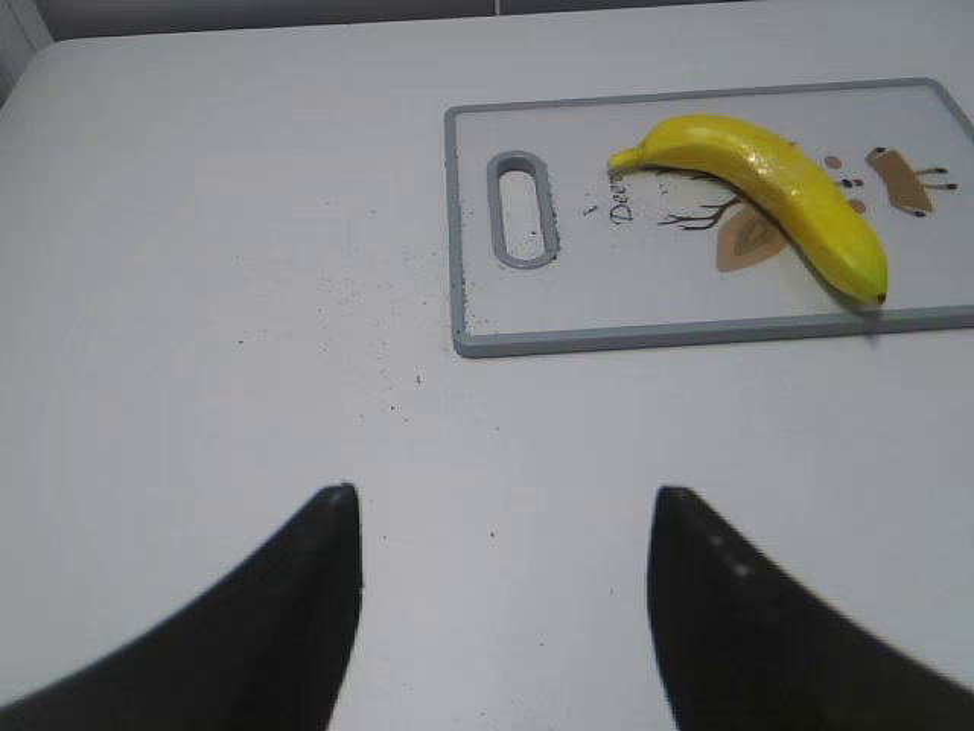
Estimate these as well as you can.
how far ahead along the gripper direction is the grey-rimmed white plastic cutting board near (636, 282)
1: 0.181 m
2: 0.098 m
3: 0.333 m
3
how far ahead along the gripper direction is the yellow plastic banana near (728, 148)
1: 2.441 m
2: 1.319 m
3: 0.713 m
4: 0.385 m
4
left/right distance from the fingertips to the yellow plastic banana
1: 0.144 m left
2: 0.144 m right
2
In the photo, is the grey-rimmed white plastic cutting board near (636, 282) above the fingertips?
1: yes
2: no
1
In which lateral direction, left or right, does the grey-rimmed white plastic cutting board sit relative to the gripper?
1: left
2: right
2
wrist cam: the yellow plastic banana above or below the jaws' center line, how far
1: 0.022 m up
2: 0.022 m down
1
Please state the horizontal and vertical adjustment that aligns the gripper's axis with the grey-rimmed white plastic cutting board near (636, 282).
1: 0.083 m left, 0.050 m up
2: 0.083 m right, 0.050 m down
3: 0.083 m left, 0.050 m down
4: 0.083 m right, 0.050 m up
2
